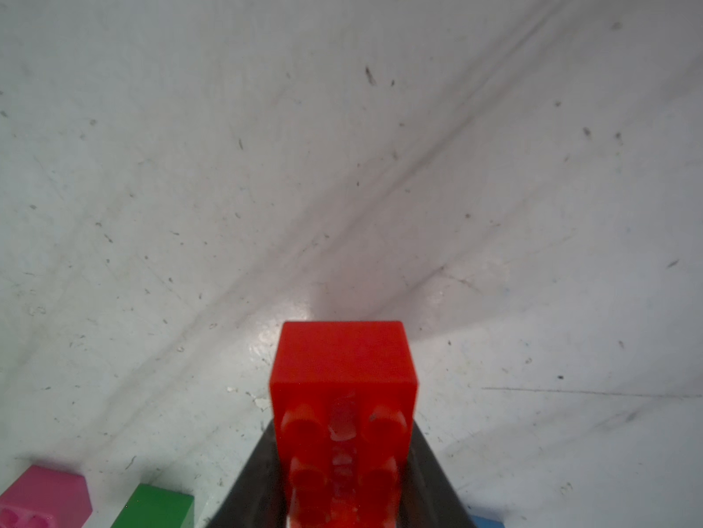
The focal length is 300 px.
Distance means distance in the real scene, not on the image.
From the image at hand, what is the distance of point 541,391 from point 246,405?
0.128m

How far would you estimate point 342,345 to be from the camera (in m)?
0.073

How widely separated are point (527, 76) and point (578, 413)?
0.123m

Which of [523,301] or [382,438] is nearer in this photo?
[382,438]

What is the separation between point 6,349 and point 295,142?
0.165 metres

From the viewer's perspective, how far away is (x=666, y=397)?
12.0cm

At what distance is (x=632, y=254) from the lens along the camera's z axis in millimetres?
101

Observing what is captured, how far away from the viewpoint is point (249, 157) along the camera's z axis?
97mm

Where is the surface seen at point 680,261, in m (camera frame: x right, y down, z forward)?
(0.110, -0.001, 0.101)

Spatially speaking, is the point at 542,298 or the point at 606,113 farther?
the point at 542,298

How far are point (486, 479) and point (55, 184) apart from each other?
0.703ft

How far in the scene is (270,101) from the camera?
91 mm

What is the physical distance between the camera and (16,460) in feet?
0.528

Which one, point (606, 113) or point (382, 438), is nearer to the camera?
point (382, 438)

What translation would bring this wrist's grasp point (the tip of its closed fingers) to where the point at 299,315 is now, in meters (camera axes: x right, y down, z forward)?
(-0.019, -0.031, 0.022)

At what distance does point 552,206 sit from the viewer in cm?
9.7

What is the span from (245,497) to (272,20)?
0.114 m

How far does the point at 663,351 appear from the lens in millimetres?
113

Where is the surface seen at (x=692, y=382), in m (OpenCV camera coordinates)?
(0.132, 0.043, 0.117)

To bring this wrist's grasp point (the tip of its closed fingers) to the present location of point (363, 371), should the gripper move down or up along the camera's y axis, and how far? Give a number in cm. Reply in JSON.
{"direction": "up", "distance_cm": 2.8}

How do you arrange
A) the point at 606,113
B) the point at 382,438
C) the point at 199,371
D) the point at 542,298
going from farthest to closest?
the point at 199,371, the point at 542,298, the point at 606,113, the point at 382,438

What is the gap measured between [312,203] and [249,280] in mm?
38

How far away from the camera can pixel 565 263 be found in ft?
0.340

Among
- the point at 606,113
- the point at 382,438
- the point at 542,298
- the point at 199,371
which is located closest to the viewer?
the point at 382,438

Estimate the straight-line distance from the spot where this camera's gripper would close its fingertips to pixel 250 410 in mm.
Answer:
63

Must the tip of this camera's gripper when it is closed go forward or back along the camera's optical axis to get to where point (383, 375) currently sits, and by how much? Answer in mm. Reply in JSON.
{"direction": "back", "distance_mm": 30}

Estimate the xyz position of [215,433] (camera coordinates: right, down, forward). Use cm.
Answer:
(-6.7, 7.7, 14.3)
